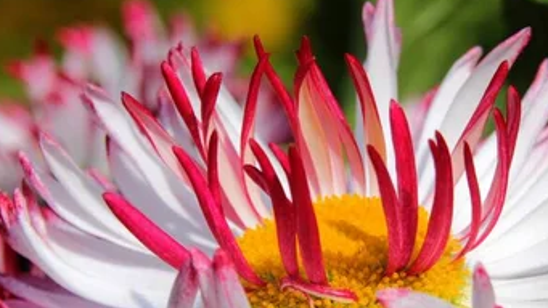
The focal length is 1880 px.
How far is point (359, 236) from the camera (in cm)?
11.0
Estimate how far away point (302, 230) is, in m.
0.10
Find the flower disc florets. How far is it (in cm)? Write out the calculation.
Location: (344, 273)
Opposite edges: (248, 287), (463, 263)
Span in pixels = sqrt((463 - 248)^2 + (287 - 263)^2) = 216 px
Real span: about 1.3 cm
Depth = focal length * real span / span in pixels = 1880 * 1.3 / 216 = 11.3 cm
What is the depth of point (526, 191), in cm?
11.2
